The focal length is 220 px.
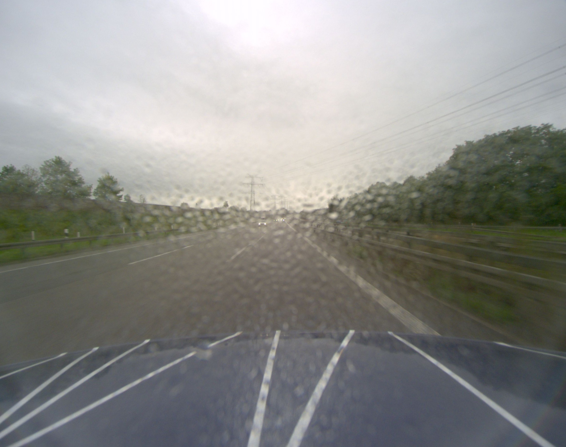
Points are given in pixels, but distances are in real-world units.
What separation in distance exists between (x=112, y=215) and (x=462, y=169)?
66.8 m

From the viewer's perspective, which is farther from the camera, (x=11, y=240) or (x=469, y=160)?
(x=469, y=160)

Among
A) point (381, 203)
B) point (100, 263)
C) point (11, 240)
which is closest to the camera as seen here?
point (100, 263)

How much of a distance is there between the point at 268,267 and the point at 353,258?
11.3 ft

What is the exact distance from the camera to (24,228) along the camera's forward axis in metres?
23.5

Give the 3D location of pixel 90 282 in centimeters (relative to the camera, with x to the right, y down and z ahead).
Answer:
(-557, 171, 622)

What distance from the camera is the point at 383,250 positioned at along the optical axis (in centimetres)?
714

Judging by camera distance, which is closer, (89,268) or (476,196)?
(89,268)

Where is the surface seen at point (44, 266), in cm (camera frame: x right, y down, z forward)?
(-1005, 181, 900)

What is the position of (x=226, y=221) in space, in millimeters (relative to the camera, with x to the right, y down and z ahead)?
(-20211, -791, 76458)

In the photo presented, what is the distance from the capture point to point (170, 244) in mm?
16055

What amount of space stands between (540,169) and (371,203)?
149ft

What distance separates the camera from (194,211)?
6509 cm

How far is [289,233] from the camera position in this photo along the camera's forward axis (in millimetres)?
23733

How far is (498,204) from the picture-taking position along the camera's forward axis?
124ft

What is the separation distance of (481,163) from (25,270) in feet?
206

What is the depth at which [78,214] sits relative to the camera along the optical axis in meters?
31.2

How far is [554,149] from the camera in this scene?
35309 mm

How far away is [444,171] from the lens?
48268 mm

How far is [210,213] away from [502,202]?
7126cm

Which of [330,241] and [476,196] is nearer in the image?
[330,241]

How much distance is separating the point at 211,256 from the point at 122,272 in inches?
142

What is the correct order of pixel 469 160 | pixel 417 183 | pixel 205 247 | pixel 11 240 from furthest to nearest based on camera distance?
pixel 417 183, pixel 469 160, pixel 11 240, pixel 205 247
